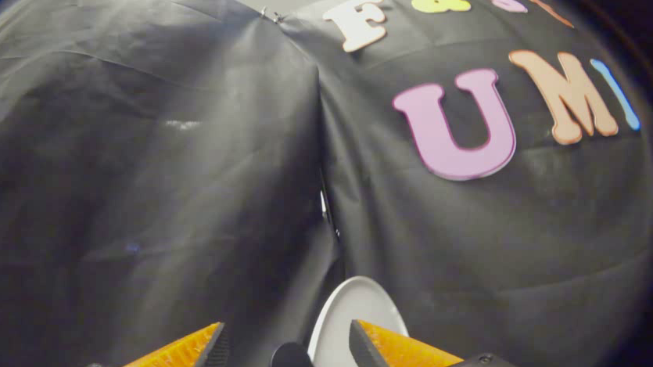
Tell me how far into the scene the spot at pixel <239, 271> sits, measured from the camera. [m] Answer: about 0.362 meters
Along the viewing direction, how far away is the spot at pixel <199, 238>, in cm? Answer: about 34.1 centimeters
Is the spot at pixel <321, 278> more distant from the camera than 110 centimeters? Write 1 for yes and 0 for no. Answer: 0
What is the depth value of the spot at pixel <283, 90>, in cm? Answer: about 69.8 centimeters
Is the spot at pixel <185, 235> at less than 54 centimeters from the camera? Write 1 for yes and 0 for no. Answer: 1
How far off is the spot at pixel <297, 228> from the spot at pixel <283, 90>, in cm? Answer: about 47.4 centimeters
